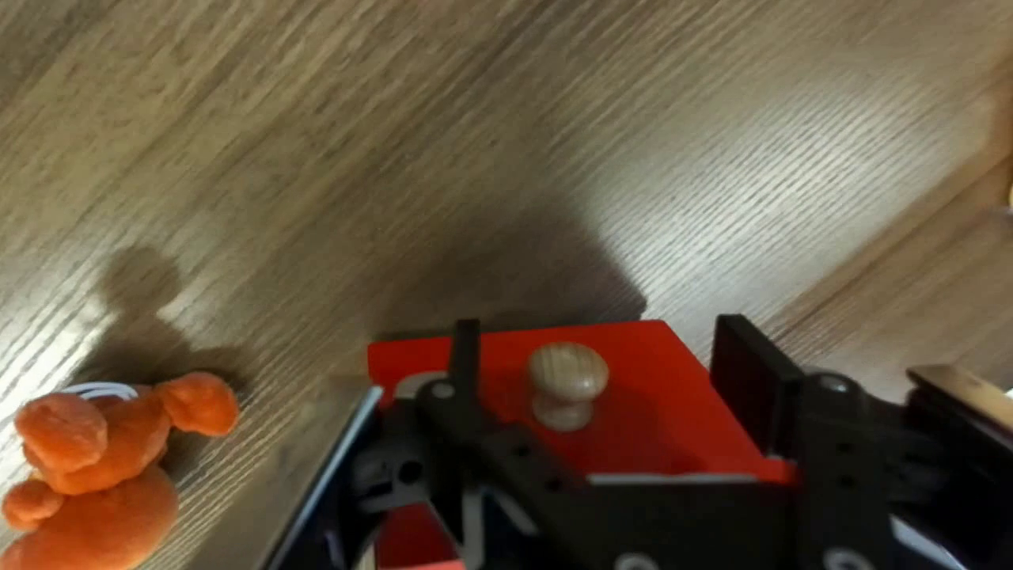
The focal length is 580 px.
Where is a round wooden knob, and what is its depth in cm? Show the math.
Pixel: (567, 369)
Edge pixels: (568, 343), (568, 431)
Size in the image = 431 - 343 = 88 px
Physical size ~ 2.6 cm
Distance = focal length * physical size / size in the image = 580 * 2.6 / 88 = 17.1 cm
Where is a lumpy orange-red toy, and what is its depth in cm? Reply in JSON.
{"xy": [92, 509], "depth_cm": 17.9}
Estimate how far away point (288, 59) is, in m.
0.157
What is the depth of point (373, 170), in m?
0.178
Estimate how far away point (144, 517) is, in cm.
18.9
